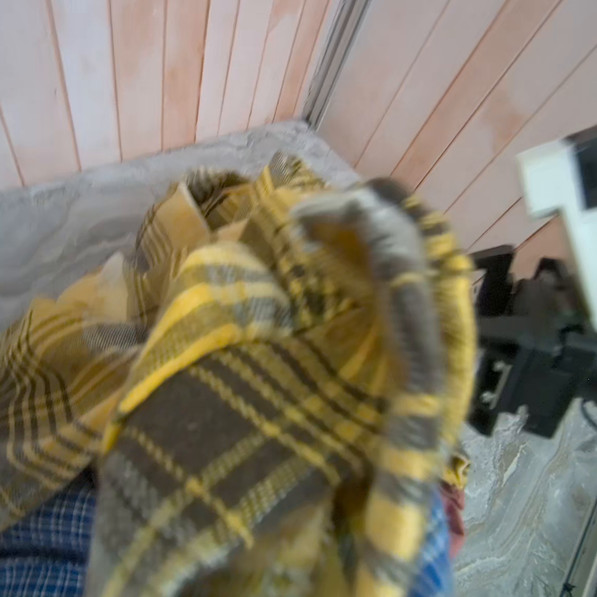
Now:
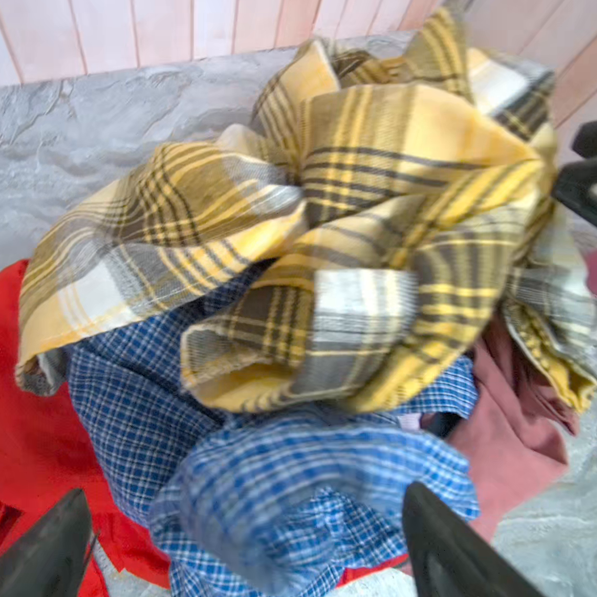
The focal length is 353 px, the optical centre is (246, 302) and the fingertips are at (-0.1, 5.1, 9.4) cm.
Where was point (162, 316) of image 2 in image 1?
[25, 521]
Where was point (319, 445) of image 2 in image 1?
out of view
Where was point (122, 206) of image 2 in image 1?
out of view
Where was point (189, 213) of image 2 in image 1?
[61, 382]
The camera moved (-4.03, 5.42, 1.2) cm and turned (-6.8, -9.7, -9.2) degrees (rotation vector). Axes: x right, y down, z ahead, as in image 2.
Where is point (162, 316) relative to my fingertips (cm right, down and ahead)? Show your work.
Same point in image 1: (25, 521)
Lens distortion: small, but non-square pixels can throw off triangulation
Depth by eye ≈ 18.3 cm
Right of the camera = (x - centre x) · depth / focal length = (162 - 246) · 18.3 / 353 = -4.4 cm
Down from the camera = (y - centre y) · depth / focal length = (316 - 302) · 18.3 / 353 = 0.7 cm
Offset = (right, down, depth) - fingertips = (-4.4, 0.7, 18.3) - (-0.1, 5.1, 9.4) = (-4.3, -4.4, 8.9) cm
Between the fingers? no
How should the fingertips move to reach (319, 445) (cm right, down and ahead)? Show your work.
Same point in image 1: out of view, so can't triangulate
Depth by eye ≈ 12.9 cm
Right of the camera ≈ 2.7 cm
Down from the camera ≈ 4.9 cm
Offset = (right, down, depth) - fingertips = (2.7, 4.9, 12.9) - (-0.1, 5.1, 9.4) = (2.8, -0.2, 3.5) cm
Between the fingers? no
